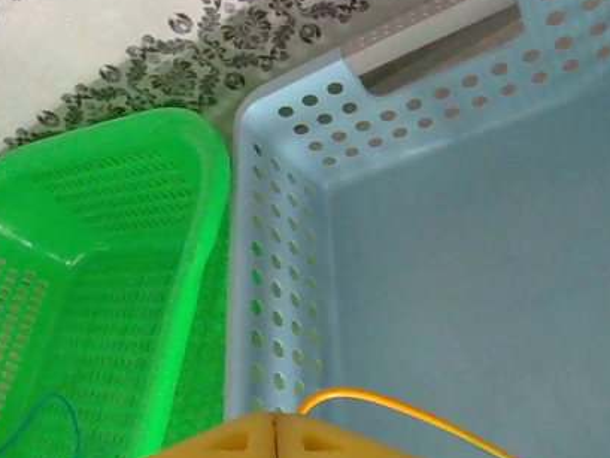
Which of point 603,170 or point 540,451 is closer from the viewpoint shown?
point 540,451

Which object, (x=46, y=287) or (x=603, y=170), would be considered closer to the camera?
(x=603, y=170)

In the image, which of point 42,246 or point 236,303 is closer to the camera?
point 236,303

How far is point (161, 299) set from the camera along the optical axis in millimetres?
388

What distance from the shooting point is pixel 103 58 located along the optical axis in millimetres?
362

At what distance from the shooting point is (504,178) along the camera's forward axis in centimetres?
30.0

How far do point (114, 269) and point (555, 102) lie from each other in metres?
0.31

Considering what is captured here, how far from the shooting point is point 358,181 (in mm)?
345

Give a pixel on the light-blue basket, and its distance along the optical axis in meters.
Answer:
(537,276), 0.270 meters

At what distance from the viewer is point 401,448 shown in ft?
0.87

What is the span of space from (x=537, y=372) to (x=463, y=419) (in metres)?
0.04

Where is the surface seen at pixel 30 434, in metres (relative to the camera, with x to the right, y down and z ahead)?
(-0.191, 0.143, 0.397)

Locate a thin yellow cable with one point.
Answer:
(433, 413)

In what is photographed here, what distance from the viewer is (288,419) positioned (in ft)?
0.28

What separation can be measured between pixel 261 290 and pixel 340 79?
11.2 cm

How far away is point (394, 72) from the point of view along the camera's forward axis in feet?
0.96

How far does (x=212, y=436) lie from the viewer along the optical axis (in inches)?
3.17

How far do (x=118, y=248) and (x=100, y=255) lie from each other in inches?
0.80

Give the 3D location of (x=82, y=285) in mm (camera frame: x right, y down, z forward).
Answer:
(-170, 43, 440)
